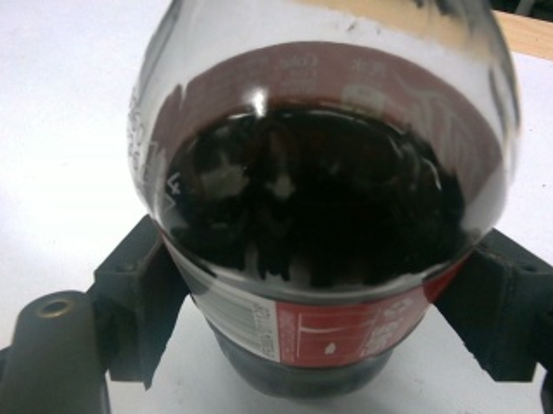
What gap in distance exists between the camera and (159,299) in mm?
78

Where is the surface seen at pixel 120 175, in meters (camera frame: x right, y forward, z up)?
(-0.085, 0.202, 0.017)

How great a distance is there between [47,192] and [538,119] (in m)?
0.275

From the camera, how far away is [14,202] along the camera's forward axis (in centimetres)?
19.2

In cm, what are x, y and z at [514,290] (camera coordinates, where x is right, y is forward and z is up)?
(4.5, 7.1, -1.6)

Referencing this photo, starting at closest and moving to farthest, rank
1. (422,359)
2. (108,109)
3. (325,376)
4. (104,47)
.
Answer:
(325,376)
(422,359)
(108,109)
(104,47)

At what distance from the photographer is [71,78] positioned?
268mm

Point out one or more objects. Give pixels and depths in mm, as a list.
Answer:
- small cola bottle (320, 188): 56 mm

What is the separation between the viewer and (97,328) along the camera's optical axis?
0.201 ft

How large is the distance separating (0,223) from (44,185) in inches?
1.10

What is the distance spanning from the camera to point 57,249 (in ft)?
0.567

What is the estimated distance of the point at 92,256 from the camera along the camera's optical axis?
0.557ft

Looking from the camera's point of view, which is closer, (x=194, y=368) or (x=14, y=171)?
(x=194, y=368)

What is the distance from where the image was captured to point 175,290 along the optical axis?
3.41 inches

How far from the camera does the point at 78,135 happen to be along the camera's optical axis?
8.88 inches

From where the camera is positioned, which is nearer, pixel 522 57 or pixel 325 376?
pixel 325 376

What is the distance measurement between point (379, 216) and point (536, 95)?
0.238m

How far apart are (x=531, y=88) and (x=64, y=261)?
0.283 metres
